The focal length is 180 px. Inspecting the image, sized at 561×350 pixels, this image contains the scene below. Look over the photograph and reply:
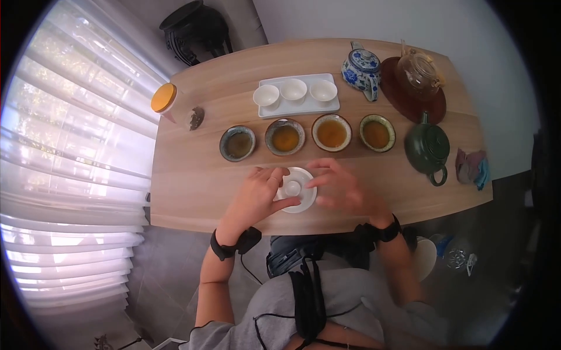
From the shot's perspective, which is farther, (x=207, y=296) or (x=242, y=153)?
(x=242, y=153)

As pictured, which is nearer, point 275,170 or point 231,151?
point 275,170

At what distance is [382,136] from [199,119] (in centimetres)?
49.0

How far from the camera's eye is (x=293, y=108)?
421mm

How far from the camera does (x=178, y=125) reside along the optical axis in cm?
51.2

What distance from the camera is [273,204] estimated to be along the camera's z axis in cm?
29.3

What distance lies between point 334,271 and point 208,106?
21.33 inches

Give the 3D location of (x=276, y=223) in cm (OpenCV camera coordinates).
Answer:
(1.0, 10.9, 39.3)

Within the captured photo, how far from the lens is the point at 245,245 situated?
13.47 inches

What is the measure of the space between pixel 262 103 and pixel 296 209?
9.85 inches

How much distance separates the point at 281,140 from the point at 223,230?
0.23 metres

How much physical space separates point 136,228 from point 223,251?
1.65 metres

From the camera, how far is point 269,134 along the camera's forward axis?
1.312 ft

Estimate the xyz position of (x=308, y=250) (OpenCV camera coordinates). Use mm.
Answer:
(95, 197, 431)

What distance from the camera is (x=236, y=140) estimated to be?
16.70 inches

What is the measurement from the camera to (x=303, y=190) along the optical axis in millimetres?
345

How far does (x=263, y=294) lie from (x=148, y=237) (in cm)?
163.8

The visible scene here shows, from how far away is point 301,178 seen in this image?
1.141 feet

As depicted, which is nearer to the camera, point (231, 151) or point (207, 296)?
point (207, 296)

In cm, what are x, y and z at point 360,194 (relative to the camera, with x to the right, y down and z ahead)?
(13.7, 3.1, 25.4)

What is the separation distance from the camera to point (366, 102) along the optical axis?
38.7 cm
